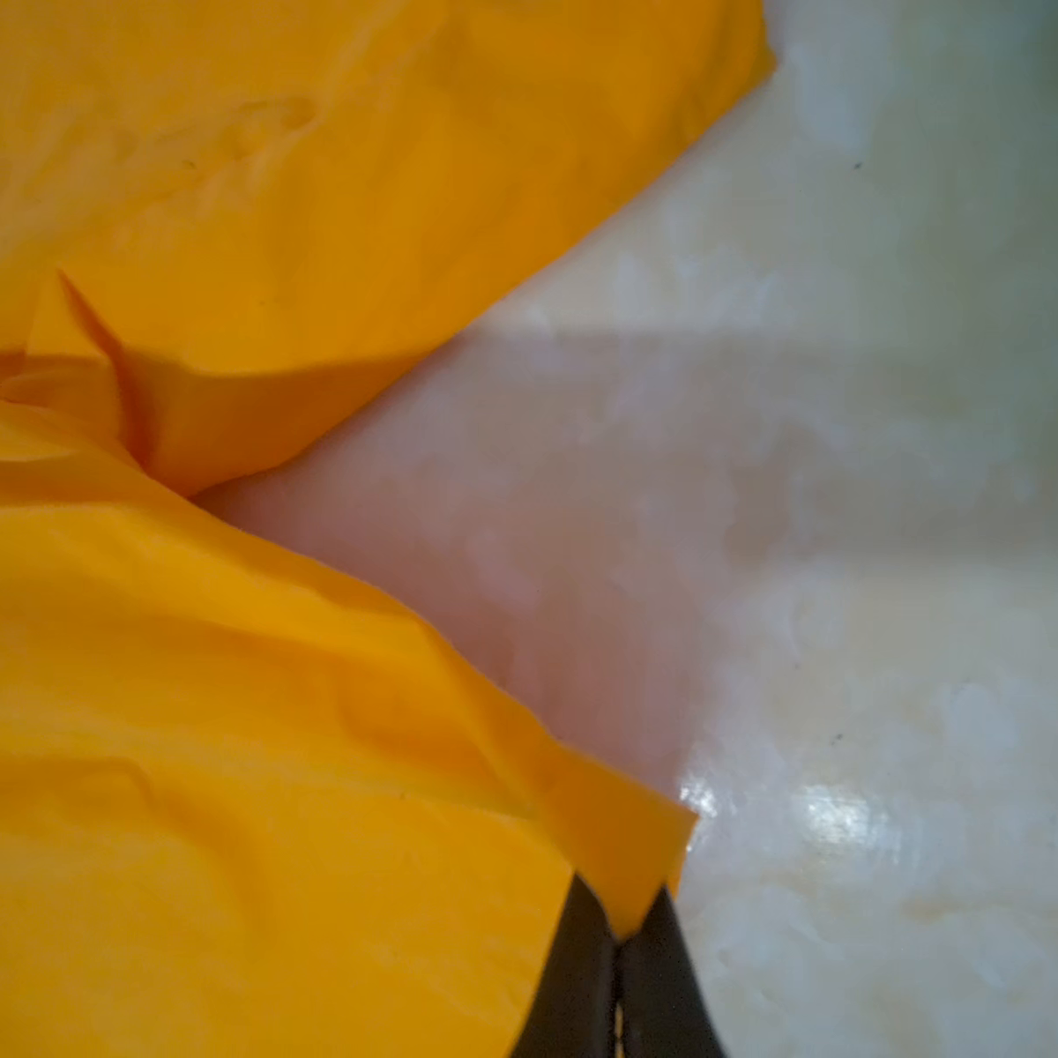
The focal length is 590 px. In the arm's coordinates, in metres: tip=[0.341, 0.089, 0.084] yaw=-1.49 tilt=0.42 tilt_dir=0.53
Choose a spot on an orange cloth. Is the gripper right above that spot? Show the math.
Orange cloth: at (163, 809)
Spot straight below the gripper: (655, 699)
Gap right in the picture ≈ -0.135 m
Gap up in the picture ≈ -0.029 m
Picture right, in the arm's axes = (cos(yaw), sin(yaw)) = (cos(-1.49), sin(-1.49)) = (0.081, -0.997)
Picture up, in the arm's axes = (-sin(yaw), cos(yaw)) = (0.997, 0.081)
Move = gap right × picture right + gap up × picture up = -0.135 × (0.081, -0.997) + (-0.029) × (0.997, 0.081) = (-0.040, 0.132) m
New position = tip + move = (0.341, 0.089) + (-0.040, 0.132) = (0.301, 0.221) m
Length of the move = √((-0.040)² + 0.132²) = 0.138 m
Lined up (within 0.02 m)? 0.138 ≥ 0.02, so no
